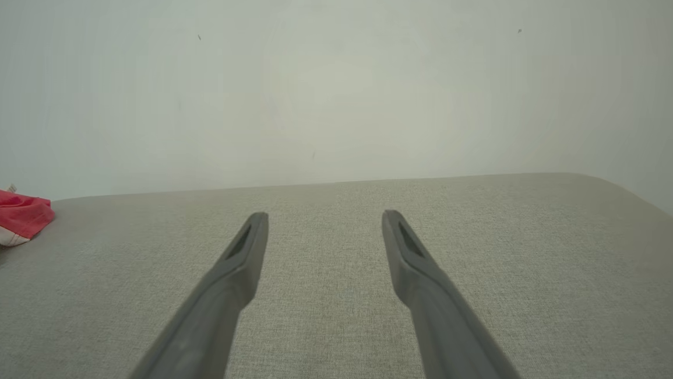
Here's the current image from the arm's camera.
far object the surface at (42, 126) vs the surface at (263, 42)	surface at (42, 126)
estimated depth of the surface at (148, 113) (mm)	624
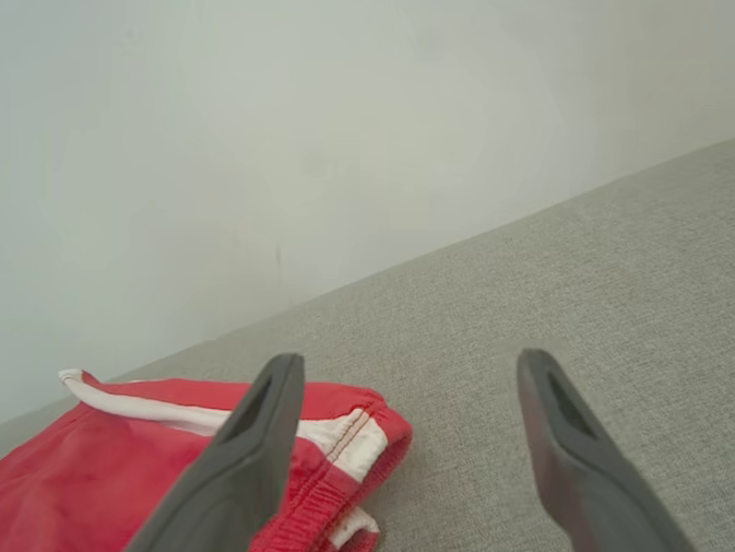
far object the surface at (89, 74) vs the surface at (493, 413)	surface at (89, 74)
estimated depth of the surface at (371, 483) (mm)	192
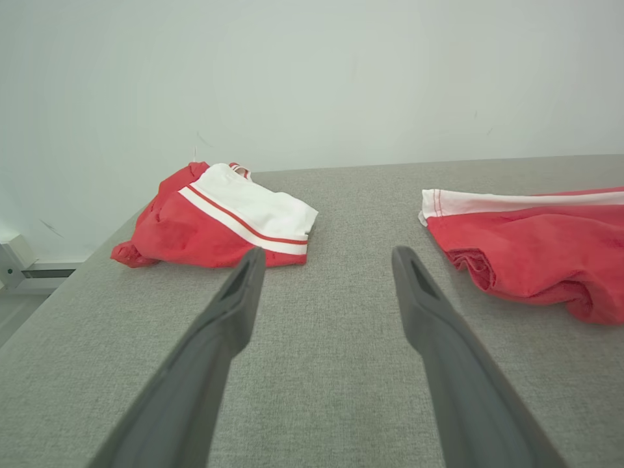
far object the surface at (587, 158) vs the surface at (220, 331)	surface at (587, 158)
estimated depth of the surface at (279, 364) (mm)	214
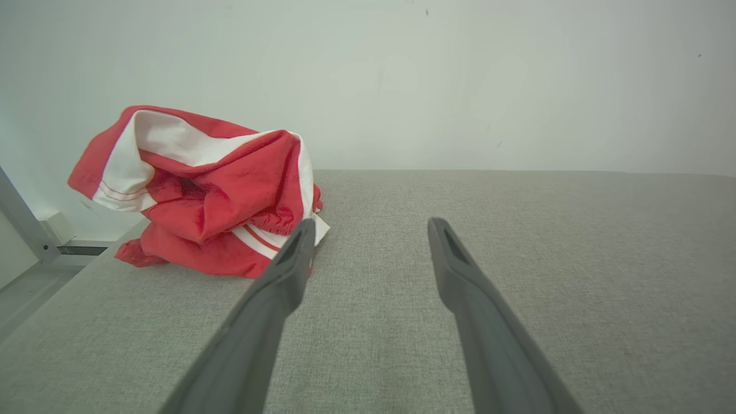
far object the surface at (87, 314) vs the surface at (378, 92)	surface at (378, 92)
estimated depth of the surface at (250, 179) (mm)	230
